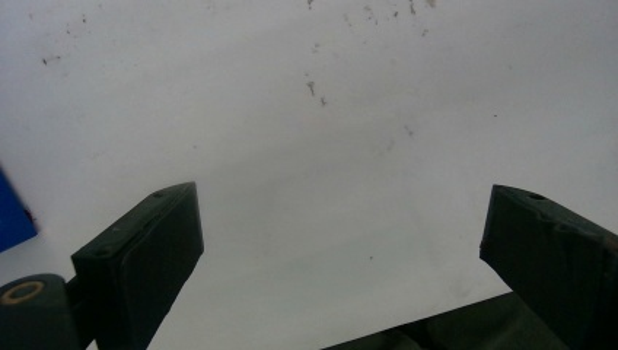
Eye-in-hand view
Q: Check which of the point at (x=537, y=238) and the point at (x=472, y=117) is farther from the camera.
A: The point at (x=472, y=117).
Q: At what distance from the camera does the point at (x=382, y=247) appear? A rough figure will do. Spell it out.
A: Nineteen centimetres.
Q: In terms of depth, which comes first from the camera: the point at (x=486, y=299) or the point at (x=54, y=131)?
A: The point at (x=54, y=131).
